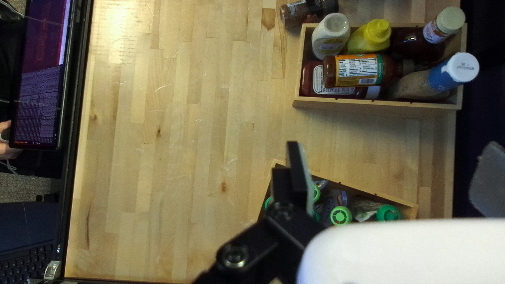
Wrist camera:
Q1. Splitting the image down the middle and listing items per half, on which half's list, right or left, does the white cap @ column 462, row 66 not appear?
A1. left

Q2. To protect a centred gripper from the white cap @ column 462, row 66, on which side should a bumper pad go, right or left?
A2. right

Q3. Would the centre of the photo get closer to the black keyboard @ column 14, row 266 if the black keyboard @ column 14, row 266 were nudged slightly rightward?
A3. yes

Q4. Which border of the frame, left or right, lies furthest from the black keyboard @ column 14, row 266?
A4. right

